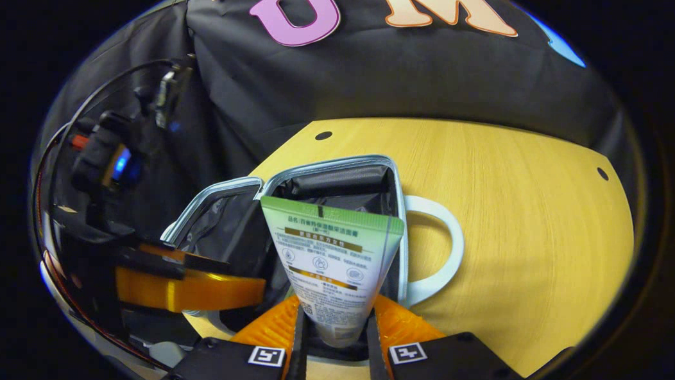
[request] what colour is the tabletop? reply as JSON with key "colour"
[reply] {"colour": "light yellow wood"}
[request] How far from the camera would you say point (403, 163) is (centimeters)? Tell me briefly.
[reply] Estimated at 42 cm.
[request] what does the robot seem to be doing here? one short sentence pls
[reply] It seems to be putting a held item into an open case, or taking it out.
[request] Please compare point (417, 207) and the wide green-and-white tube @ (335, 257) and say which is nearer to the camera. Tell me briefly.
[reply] Pretty sure it's the wide green-and-white tube @ (335, 257).
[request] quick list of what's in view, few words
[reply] squeeze tube, open case with handle, orange gripper fingers, robot arm, table, dark cloth, cut-out letters
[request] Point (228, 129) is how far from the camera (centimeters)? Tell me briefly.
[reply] Its depth is about 78 cm.
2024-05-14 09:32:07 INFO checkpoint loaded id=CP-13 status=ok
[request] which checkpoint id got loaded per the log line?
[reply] CP-13
